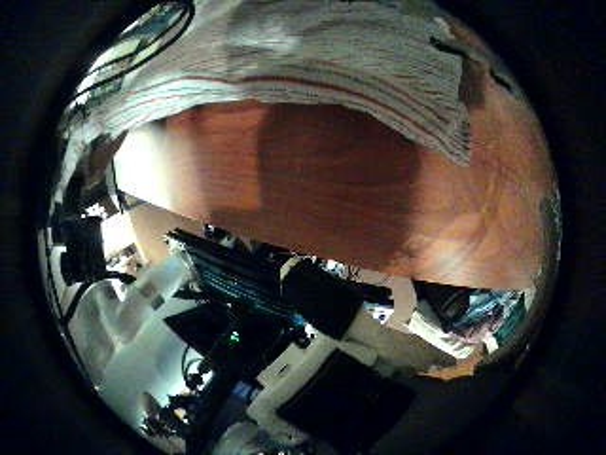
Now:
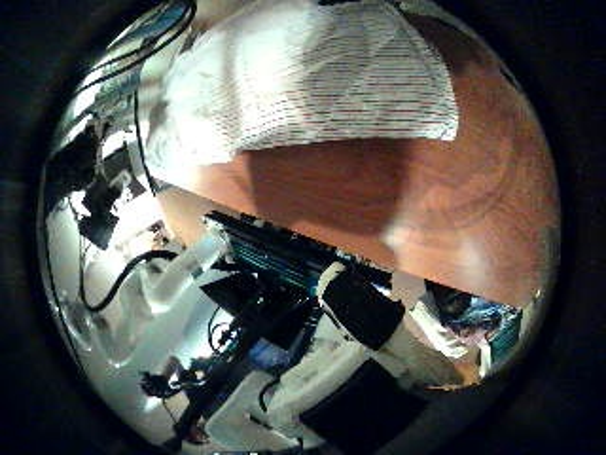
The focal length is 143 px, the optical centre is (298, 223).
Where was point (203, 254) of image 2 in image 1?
[164, 279]
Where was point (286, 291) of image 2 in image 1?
[264, 321]
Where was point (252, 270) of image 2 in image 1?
[222, 299]
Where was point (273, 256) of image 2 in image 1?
[245, 282]
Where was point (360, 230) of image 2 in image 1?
[362, 230]
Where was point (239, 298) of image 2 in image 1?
[210, 334]
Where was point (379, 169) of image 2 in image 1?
[383, 136]
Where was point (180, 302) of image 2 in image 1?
[145, 335]
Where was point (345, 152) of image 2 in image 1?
[334, 115]
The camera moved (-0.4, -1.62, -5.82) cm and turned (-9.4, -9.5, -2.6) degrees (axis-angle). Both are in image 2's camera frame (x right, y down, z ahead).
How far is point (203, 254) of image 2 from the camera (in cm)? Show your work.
Match in image 1: (164, 279)
Lens distortion: too large to triangulate
Estimated depth ≈ 39.1 cm
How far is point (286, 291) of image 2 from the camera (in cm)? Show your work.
Match in image 1: (264, 321)
Lens distortion: too large to triangulate
Estimated depth ≈ 44.6 cm
